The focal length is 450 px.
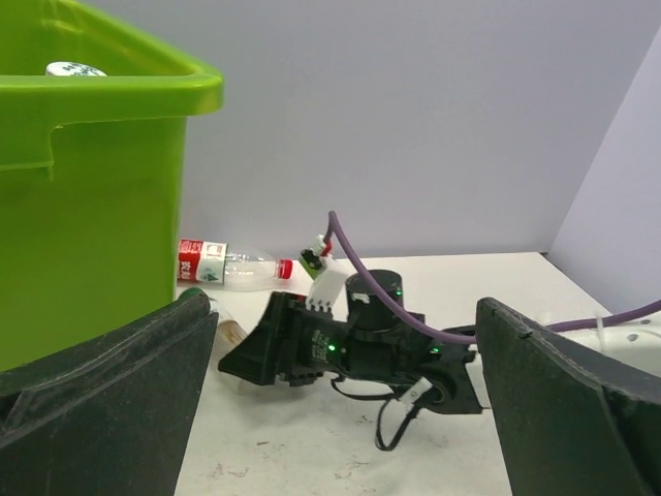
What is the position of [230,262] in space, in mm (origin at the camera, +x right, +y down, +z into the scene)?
(-152, 23, 696)

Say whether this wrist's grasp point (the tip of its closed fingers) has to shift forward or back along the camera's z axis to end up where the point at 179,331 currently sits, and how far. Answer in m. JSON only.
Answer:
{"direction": "back", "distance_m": 0.026}

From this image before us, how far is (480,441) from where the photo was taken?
0.535 meters

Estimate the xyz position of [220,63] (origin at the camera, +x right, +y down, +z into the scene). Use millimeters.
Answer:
(-147, -247, 611)

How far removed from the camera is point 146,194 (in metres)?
0.285

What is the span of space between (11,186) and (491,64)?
71.4 centimetres

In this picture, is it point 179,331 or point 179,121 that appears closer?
point 179,331

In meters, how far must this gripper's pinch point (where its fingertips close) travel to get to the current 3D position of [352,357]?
0.326

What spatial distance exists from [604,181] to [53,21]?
96.7 centimetres

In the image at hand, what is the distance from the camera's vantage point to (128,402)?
0.323 feet

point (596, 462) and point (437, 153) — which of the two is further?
point (437, 153)

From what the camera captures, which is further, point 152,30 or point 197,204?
point 197,204

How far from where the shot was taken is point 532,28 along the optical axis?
2.359 feet

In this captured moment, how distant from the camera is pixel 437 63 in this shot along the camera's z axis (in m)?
0.702

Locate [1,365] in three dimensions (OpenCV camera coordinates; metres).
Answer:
(-0.201, 0.072, 0.282)

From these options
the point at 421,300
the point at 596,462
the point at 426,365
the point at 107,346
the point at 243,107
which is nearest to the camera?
the point at 596,462

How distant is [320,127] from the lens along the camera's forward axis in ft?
2.307

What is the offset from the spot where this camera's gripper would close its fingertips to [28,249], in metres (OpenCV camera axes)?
(-0.169, -0.018, 0.103)

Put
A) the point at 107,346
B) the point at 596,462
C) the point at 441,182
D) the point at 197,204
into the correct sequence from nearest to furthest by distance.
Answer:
the point at 596,462
the point at 107,346
the point at 197,204
the point at 441,182

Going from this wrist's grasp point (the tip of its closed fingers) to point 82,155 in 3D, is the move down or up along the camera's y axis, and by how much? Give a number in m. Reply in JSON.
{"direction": "up", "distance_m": 0.067}

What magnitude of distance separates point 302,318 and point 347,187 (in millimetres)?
349

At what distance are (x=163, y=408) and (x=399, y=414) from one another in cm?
48.6

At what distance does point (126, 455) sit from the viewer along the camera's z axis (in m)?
0.098

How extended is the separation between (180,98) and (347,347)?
29.8 cm

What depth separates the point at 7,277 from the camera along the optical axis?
0.834ft

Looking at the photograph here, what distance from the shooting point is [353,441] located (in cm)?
51.0

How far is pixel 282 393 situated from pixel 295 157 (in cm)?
36.2
